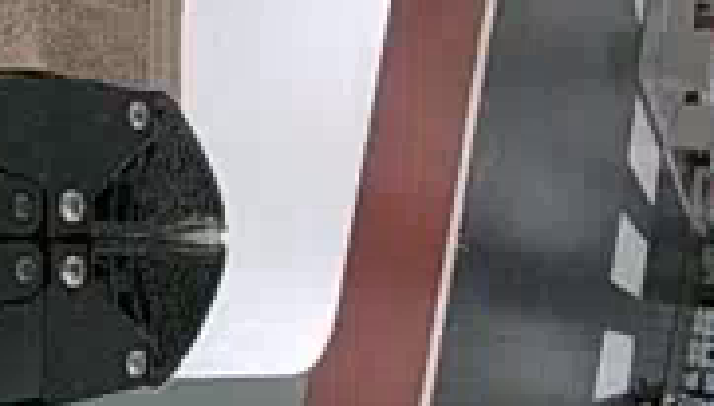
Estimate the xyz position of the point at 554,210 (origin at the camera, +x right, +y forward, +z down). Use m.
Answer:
(1.065, 4.512, 0.041)

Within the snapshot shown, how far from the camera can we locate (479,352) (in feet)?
11.77

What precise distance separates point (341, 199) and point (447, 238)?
2687mm

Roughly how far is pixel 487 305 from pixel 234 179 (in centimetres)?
330.5

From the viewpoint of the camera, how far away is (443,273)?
10.369 feet

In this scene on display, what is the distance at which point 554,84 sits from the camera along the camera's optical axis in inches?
166.78

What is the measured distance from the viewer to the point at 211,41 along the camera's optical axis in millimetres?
394

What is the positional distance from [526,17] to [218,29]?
3476 millimetres

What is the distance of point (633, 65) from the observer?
624.8cm

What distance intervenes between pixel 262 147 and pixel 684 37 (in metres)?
6.96

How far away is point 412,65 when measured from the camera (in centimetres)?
271.1

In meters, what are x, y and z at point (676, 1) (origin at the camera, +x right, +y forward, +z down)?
(2.619, 6.749, -1.662)

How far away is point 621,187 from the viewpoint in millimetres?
6323

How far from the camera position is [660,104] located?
7.30 m

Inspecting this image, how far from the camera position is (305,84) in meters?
0.46

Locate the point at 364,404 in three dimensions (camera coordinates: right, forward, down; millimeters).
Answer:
(33, 2684, 627)

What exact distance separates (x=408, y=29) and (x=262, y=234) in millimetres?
2298

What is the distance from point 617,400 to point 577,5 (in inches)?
162.43
